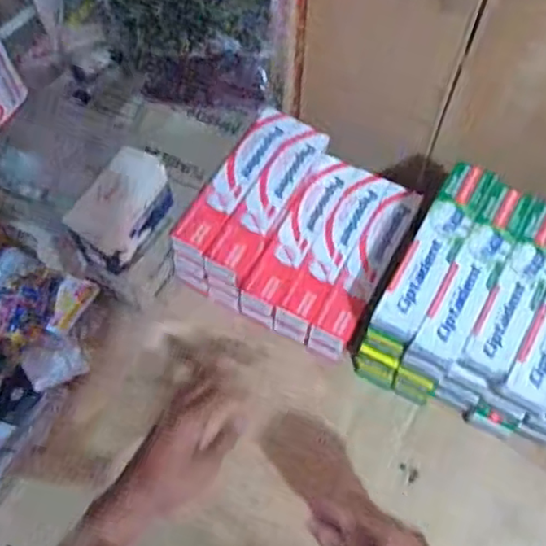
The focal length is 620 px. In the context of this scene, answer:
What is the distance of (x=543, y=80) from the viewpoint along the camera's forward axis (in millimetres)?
698

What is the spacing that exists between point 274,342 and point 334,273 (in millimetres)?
119

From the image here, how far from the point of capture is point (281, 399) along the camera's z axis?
28.67 inches

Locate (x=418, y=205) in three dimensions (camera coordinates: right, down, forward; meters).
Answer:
(0.176, -0.079, 0.761)

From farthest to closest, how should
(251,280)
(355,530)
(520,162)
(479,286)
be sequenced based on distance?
(520,162), (251,280), (479,286), (355,530)

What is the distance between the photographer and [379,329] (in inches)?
24.76

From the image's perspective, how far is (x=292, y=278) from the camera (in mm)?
717

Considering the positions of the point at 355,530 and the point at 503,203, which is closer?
the point at 355,530

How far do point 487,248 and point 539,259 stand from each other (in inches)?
2.12

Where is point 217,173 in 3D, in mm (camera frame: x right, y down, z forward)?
(-66, -115, 741)

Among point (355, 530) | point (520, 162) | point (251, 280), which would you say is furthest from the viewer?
point (520, 162)

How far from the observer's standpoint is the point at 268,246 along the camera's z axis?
0.732 meters

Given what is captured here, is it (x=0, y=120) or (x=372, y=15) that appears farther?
(x=372, y=15)

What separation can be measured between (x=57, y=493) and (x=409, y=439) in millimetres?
407

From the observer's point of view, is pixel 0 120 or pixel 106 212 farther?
pixel 106 212

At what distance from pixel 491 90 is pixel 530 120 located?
59mm

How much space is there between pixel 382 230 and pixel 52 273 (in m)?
0.401

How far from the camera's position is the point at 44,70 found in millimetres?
760

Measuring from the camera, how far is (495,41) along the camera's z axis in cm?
68.4

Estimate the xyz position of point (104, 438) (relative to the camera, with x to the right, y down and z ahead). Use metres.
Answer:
(-0.197, 0.194, 0.707)

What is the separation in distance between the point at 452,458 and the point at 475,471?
0.090ft

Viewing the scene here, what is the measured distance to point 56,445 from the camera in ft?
2.276

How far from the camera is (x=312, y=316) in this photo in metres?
0.697
